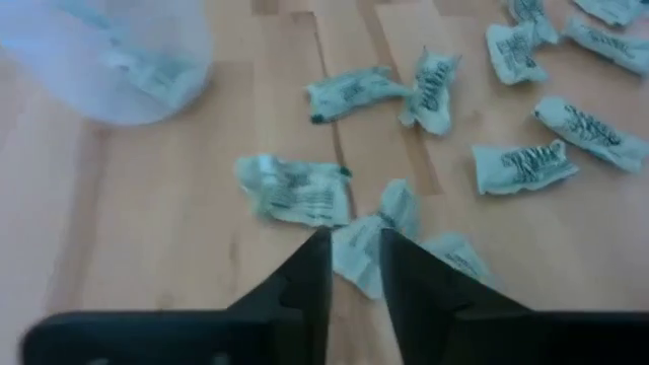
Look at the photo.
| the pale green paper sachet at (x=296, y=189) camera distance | 6.0 inches |
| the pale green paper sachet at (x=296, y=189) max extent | 2.0 inches |
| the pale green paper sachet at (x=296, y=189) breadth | 1.1 inches |
